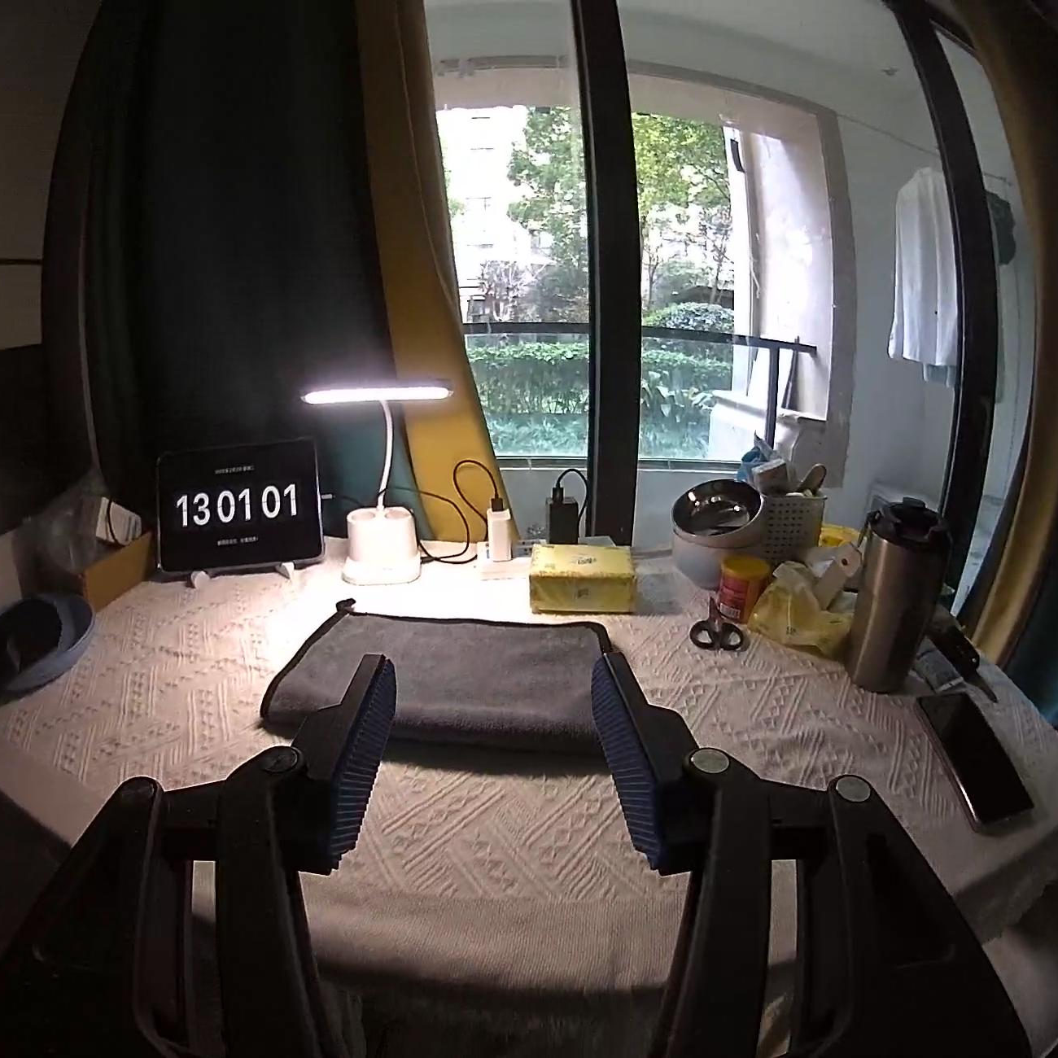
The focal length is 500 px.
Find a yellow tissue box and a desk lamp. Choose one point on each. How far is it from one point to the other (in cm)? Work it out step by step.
Yellow tissue box: pixel (574, 578), depth ≈ 54.4 cm
Desk lamp: pixel (379, 534), depth ≈ 65.6 cm
Offset in the image plane ≈ 24.4 cm
Depth offset = 65.6 - 54.4 = 11.2 cm
Distance = √(offset in the image plane² + depth offset²) = √(24.4² + 11.2²) = 26.8 cm
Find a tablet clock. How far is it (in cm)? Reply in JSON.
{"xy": [244, 504], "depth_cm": 65.1}
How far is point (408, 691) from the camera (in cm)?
41.5
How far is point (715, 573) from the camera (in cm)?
56.2
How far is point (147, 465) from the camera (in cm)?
68.9
